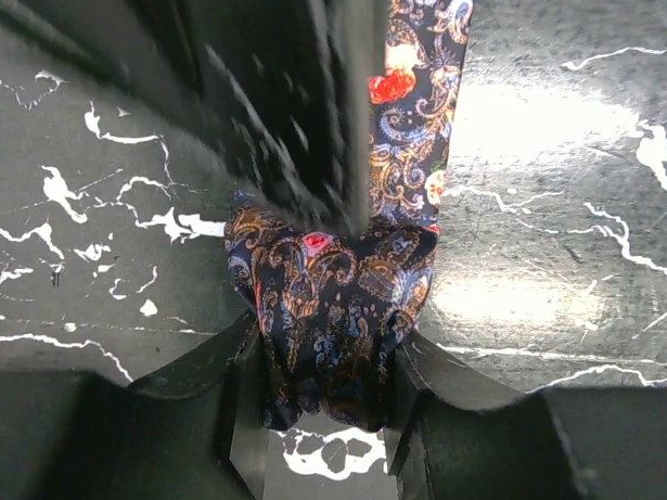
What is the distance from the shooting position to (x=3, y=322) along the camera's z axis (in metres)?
0.174

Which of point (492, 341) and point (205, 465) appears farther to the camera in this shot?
point (492, 341)

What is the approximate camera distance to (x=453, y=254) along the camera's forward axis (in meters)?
0.151

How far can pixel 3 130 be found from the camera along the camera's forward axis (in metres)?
0.154

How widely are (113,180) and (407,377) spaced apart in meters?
0.128

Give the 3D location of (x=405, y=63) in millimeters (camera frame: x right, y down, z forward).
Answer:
(22, -58, 131)

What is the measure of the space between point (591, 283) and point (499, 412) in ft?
0.427

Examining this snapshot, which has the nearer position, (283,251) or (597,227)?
(283,251)

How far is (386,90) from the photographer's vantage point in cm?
13.3

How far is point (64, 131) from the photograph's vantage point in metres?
0.152

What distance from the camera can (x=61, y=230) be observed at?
162mm

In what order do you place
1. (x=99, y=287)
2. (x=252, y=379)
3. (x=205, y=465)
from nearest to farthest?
(x=205, y=465) < (x=252, y=379) < (x=99, y=287)

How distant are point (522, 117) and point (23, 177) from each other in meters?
0.181

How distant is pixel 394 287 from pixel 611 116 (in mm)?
99

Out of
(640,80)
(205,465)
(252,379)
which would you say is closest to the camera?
(205,465)

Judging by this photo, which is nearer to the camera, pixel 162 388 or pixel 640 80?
pixel 162 388

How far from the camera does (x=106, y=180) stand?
155 millimetres

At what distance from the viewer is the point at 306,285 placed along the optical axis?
103 millimetres

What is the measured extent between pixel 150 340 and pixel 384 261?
11.5 centimetres

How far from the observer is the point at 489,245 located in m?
0.150

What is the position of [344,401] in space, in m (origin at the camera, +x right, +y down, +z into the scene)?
(0.003, 0.038, 0.106)

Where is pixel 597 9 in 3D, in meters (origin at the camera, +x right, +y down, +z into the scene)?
(0.081, -0.074, 0.129)

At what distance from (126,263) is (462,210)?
0.418 feet
